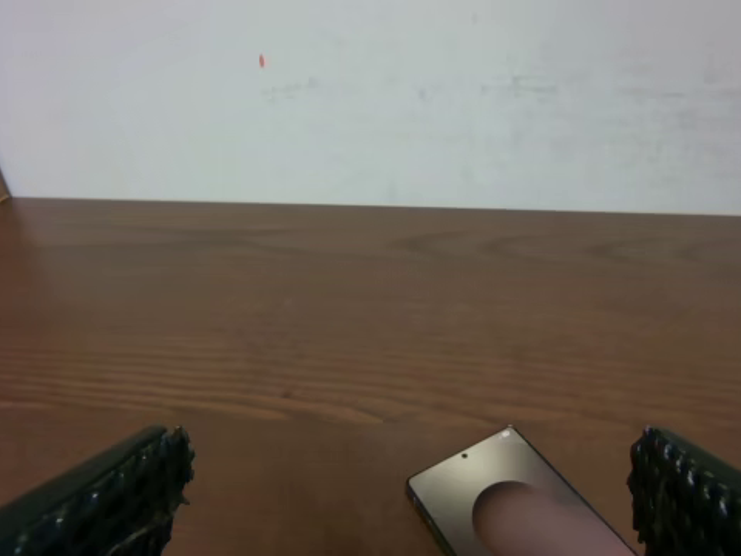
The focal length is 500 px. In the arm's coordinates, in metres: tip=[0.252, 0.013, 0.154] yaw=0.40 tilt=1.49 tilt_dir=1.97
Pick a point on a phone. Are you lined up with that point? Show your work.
Phone: at (502, 508)
Going straight down, the gripper lands: below the image
Gap right in the image ≈ 0.050 m
Gap up in the image ≈ 0.097 m
Image right, in the arm's axes = (cos(yaw), sin(yaw)) = (cos(0.40), sin(0.40)) = (0.921, 0.389)
Image up, in the arm's axes = (-sin(yaw), cos(yaw)) = (-0.389, 0.921)
Move = gap right · image right + gap up · image up = 0.050 · (0.921, 0.389) + 0.097 · (-0.389, 0.921) = (0.008, 0.109) m
Goal = tip + move = (0.252, 0.013) + (0.008, 0.109) = (0.260, 0.122) m
Distance to move = √(0.008² + 0.109²) = 0.109 m
Lined up (within 0.02 m)? 0.109 ≥ 0.02, so no
